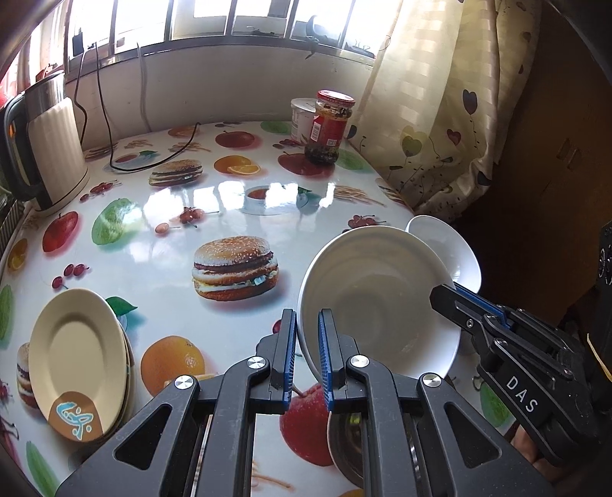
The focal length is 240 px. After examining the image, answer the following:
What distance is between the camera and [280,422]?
163 millimetres

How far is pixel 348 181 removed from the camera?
0.398 m

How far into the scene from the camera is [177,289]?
21.6 centimetres

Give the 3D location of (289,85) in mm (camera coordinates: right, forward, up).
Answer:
(-37, 470, 423)

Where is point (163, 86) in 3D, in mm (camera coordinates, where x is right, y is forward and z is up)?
(-319, 356, 386)

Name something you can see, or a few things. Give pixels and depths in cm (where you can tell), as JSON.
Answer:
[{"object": "white tub", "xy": [304, 118], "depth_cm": 40.1}, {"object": "black cord", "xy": [181, 150]}, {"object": "bench", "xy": [229, 214], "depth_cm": 29.3}, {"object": "red-lidded jar", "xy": [329, 126], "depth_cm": 35.2}, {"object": "kettle", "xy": [49, 148]}]

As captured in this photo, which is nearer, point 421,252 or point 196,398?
point 196,398

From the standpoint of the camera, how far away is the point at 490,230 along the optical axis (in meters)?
0.733

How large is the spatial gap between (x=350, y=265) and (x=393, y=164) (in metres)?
0.494

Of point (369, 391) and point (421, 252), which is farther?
point (421, 252)

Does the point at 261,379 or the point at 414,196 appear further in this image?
the point at 414,196

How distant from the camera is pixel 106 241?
22.5cm

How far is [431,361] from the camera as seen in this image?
126 mm

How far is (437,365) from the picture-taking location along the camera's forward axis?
0.121m

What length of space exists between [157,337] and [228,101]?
0.527 m

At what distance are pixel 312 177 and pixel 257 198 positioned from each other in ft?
0.370

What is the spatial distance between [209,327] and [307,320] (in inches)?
4.80

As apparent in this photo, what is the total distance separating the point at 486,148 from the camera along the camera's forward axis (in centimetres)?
37.8
